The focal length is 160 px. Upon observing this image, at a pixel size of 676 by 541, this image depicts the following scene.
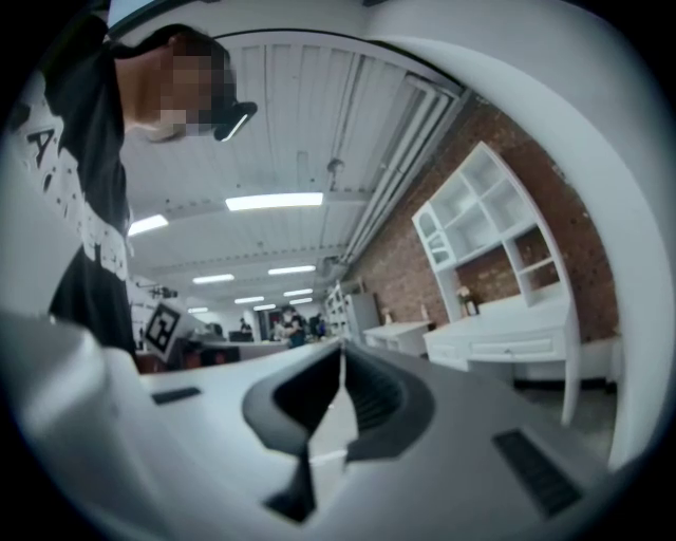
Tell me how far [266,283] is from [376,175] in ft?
14.628

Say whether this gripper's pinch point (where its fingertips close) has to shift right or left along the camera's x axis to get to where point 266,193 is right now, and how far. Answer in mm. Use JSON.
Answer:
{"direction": "left", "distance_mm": 920}

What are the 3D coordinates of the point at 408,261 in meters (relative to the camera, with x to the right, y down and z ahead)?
(0.989, -0.055, 2.313)

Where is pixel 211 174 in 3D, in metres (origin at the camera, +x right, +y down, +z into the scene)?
(-1.668, -1.144, 1.498)

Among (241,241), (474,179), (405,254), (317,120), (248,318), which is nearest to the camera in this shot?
(474,179)

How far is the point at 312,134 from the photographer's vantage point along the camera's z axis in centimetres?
145.6

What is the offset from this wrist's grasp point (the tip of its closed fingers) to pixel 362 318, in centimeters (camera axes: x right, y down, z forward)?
(42.2, 109.5, 316.9)

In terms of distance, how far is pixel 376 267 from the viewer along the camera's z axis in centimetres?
334.7

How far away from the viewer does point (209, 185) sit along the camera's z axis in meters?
1.618

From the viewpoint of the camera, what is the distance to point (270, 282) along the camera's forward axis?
16.064 feet

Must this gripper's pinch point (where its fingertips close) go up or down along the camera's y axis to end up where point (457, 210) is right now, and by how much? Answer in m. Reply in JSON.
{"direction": "up", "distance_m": 0.589}

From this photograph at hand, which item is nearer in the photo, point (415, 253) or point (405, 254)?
point (415, 253)

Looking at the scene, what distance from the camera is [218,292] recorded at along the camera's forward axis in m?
4.331

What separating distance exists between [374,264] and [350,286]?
1137 mm

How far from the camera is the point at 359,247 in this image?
364.2cm

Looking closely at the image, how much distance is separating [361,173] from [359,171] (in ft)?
0.190

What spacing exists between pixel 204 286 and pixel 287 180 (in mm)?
4802

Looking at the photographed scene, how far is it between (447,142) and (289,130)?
1.709 m

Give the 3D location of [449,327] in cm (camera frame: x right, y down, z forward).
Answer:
(93.4, 54.7, 119.2)

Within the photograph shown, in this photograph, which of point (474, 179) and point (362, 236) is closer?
point (474, 179)

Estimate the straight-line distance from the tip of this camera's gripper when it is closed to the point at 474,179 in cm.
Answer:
163.5

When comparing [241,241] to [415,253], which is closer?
[415,253]

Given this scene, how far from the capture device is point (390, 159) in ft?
6.000

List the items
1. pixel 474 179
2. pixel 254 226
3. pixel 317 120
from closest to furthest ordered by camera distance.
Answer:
pixel 474 179 → pixel 317 120 → pixel 254 226

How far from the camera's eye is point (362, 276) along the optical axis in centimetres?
409.6

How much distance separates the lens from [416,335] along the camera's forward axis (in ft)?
5.808

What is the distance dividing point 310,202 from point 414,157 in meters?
1.424
